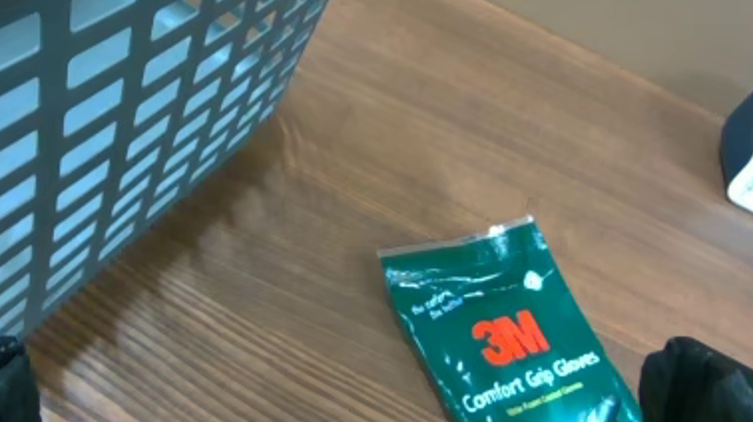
Up or down, in the image from the gripper's camera, to point the fingers at the basket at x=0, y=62? Tell me briefly. Answer: In the picture, up.
Quick one: depth of the basket, in cm? Tell me briefly. Answer: 17cm.
how far to strafe and how far to raise or lower to aim at the packet
Give it in cm. Tell me briefly. Answer: Approximately 12cm right and 24cm down.
